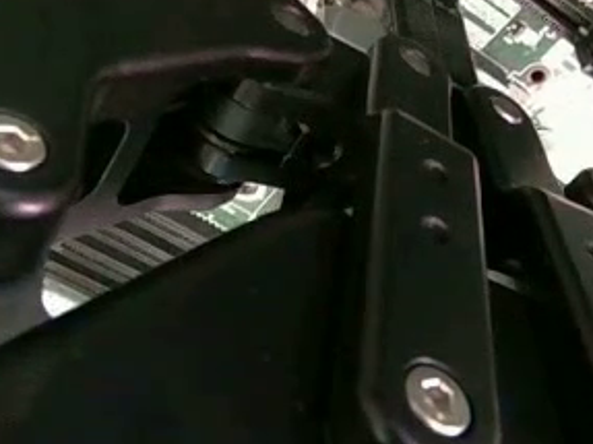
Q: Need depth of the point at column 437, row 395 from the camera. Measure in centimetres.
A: About 6.9 cm.
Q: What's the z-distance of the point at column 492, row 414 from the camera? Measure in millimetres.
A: About 71 mm.
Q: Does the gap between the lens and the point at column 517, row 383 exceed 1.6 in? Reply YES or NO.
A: YES.
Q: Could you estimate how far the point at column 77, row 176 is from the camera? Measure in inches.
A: About 3.1 in.
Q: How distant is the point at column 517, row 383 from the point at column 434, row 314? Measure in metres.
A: About 0.015 m.
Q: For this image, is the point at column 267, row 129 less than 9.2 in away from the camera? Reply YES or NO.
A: YES.
